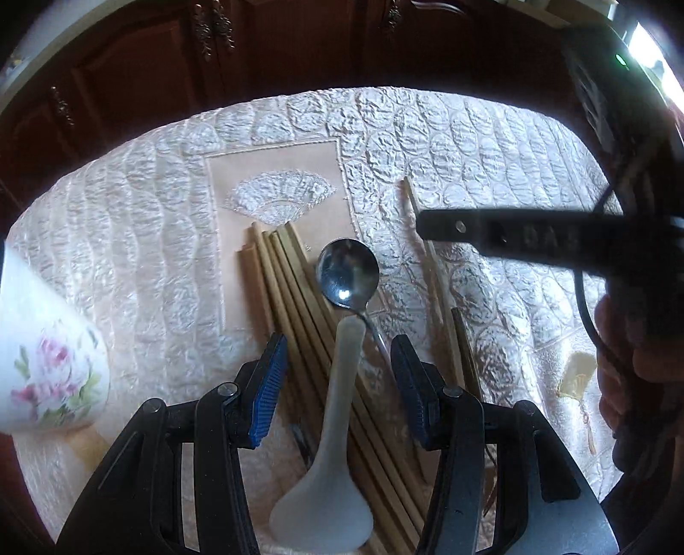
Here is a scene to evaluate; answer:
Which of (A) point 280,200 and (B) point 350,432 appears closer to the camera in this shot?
(B) point 350,432

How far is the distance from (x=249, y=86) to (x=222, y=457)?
0.707 m

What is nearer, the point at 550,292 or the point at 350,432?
the point at 350,432

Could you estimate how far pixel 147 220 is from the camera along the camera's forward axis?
16.5 cm

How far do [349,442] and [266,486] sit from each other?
0.182 feet

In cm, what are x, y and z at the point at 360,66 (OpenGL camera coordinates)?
(5.7, 56.0, -52.5)

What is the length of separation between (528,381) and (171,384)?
0.772ft

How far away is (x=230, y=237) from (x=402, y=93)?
0.190 metres

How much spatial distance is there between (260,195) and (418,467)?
0.207 meters

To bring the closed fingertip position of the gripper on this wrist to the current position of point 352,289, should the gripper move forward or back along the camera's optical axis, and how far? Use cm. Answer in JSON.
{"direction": "forward", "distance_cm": 2.9}

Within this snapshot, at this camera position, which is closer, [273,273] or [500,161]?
[273,273]

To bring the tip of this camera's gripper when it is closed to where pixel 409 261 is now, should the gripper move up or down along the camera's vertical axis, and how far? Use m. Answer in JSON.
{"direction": "up", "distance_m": 0.047}

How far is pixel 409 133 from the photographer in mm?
188

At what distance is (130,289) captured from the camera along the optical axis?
15.5 cm

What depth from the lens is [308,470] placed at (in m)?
0.117

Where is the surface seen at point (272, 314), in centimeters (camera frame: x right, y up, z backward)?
(-4.0, -2.1, -15.3)

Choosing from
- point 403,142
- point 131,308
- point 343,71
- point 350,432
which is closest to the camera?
point 350,432

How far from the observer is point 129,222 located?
162 millimetres

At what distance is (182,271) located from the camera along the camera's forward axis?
0.161 m

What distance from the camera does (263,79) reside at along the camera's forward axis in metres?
0.488

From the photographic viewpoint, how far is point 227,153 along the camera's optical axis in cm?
16.9

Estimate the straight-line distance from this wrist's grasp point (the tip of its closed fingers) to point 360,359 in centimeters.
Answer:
2.2

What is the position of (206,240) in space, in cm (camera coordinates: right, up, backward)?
(-9.3, 2.7, -16.9)

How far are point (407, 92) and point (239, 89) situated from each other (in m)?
0.523

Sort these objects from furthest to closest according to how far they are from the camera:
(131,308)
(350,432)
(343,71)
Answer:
(343,71) > (131,308) > (350,432)

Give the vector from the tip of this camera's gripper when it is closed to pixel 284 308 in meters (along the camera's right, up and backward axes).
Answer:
(-0.032, 0.017, -0.024)

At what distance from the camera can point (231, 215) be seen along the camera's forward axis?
175 mm
